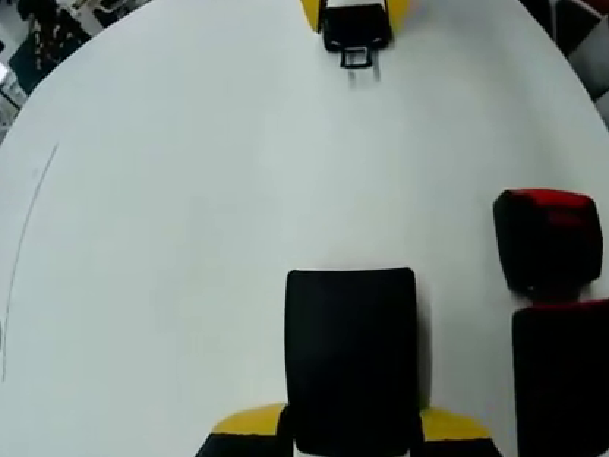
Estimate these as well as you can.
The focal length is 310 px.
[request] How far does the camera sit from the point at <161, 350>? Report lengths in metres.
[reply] around 0.15 m
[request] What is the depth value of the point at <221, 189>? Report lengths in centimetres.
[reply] around 18 cm
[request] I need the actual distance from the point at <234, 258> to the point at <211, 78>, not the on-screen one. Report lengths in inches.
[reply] around 7 in
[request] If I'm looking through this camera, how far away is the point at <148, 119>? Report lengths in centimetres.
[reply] around 24 cm
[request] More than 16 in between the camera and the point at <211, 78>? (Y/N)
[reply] N
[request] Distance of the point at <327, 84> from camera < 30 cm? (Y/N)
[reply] Y
